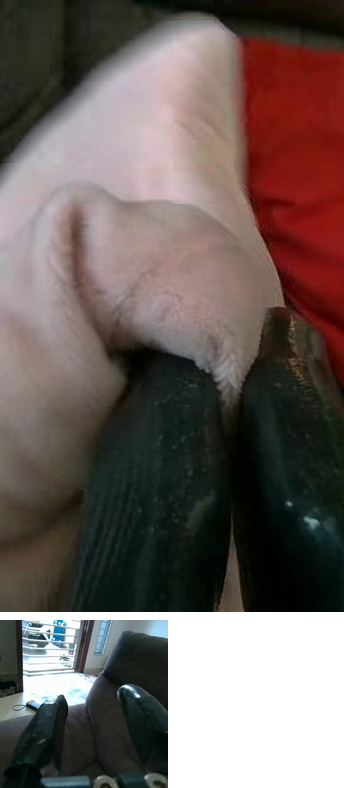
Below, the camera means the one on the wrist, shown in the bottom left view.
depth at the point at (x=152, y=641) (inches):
20.0
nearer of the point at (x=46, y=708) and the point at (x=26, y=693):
point at (x=46, y=708)
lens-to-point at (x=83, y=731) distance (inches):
23.6
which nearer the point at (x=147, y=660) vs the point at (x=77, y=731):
point at (x=147, y=660)
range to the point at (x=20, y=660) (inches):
43.2
